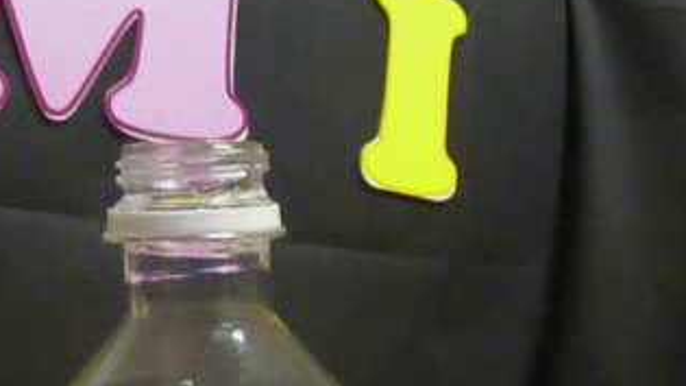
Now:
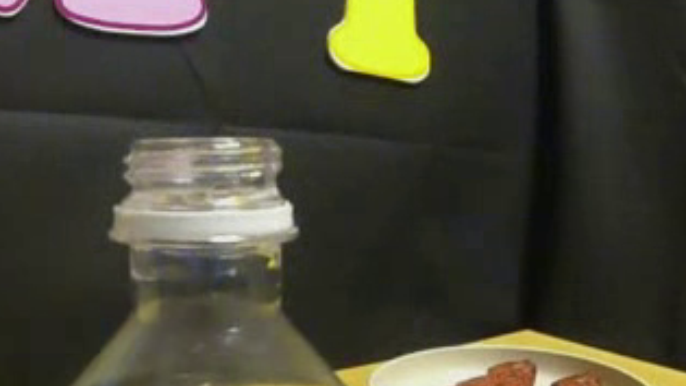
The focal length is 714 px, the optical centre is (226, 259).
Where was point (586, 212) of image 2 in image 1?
[595, 324]
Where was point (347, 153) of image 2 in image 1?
[368, 268]
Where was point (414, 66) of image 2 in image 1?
[441, 185]
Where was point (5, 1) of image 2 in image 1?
[57, 104]
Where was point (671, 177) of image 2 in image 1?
[680, 294]
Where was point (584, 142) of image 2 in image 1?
[599, 256]
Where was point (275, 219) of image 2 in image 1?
moved
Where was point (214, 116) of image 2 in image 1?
hidden
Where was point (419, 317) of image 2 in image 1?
out of view
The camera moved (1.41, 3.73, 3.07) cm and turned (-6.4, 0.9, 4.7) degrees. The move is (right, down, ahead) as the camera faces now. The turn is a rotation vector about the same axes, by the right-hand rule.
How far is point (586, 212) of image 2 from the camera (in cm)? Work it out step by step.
In image 1: (595, 324)
Lens distortion: too large to triangulate
Estimated depth ≈ 95.7 cm
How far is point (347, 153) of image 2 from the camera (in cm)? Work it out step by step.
In image 1: (368, 268)
Lens distortion: too large to triangulate
Estimated depth ≈ 73.4 cm
